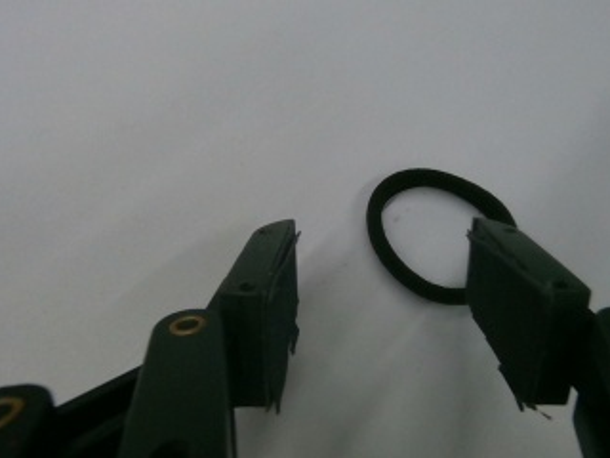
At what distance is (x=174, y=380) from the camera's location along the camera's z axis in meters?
0.057

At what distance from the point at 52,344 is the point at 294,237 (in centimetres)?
7.1

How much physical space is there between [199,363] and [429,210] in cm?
9.6

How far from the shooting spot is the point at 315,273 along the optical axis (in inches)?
4.84

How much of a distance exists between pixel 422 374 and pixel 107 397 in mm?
78

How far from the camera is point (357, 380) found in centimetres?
11.0

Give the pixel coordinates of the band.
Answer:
(416, 233)

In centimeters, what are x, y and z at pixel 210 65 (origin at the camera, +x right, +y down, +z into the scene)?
(-3.5, -6.2, 15.9)

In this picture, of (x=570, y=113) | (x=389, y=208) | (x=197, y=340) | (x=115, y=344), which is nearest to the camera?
(x=197, y=340)

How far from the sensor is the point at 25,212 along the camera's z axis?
0.130m

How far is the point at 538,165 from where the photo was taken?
5.63 inches

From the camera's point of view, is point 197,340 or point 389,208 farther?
point 389,208

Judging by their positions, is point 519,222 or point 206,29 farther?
point 206,29

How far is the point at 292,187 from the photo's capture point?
13.6 cm

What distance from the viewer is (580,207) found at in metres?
0.135

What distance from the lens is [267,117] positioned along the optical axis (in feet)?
0.489

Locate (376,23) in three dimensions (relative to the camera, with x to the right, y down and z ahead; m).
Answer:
(0.031, -0.087, 0.173)
